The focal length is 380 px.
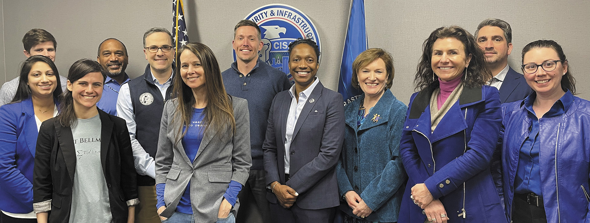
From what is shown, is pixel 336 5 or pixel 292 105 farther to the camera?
pixel 336 5

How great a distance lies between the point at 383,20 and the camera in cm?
367

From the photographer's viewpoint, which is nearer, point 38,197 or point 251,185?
point 38,197

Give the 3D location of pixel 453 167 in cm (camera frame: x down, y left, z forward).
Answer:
(29, -82, 199)

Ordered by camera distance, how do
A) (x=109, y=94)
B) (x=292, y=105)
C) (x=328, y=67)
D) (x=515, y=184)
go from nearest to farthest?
(x=515, y=184) < (x=292, y=105) < (x=109, y=94) < (x=328, y=67)

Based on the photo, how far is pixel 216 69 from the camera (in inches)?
87.0

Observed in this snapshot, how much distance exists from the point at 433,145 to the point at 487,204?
0.39 m

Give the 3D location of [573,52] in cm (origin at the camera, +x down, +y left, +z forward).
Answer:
(-50, -238, 328)

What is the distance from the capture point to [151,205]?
2.78 metres

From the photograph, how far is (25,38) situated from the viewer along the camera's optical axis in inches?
133

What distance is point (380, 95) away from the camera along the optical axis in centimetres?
261

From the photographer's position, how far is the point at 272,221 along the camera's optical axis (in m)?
2.95

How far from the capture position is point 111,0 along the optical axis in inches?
164

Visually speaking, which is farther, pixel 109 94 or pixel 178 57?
pixel 109 94

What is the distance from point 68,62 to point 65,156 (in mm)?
2623

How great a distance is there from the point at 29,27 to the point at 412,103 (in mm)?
4365

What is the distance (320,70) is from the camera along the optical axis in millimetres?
3785

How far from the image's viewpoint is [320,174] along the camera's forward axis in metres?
2.46

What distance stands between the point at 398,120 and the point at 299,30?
1.67 metres

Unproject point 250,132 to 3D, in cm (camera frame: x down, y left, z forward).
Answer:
(16, 34, 295)

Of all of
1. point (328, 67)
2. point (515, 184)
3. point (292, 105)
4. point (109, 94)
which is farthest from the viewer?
point (328, 67)

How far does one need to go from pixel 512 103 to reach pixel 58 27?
4539mm

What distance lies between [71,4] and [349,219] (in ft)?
12.6
